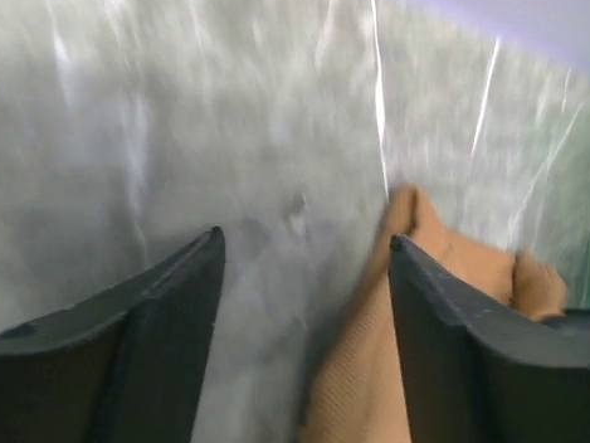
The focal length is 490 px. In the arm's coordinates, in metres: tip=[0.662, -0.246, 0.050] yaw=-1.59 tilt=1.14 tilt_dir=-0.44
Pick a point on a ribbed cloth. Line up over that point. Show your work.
Ribbed cloth: pixel (355, 433)
Where the gripper would land: (263, 242)
Error right in the picture ≈ 0.030 m
Error up in the picture ≈ -0.065 m
Picture right, in the arm's axes = (cos(yaw), sin(yaw)) = (cos(-1.59), sin(-1.59)) = (-0.019, -1.000)
Picture up, in the arm's axes = (-sin(yaw), cos(yaw)) = (1.000, -0.019)
Move = error right × picture right + error up × picture up = 0.030 × (-0.019, -1.000) + (-0.065) × (1.000, -0.019) = (-0.066, -0.029) m
New position = tip + move = (0.662, -0.246) + (-0.066, -0.029) = (0.596, -0.275) m
Length of the move = √((-0.066)² + (-0.029)²) = 0.072 m
Already lined up (within 0.02 m)? 0.072 ≥ 0.02, so no
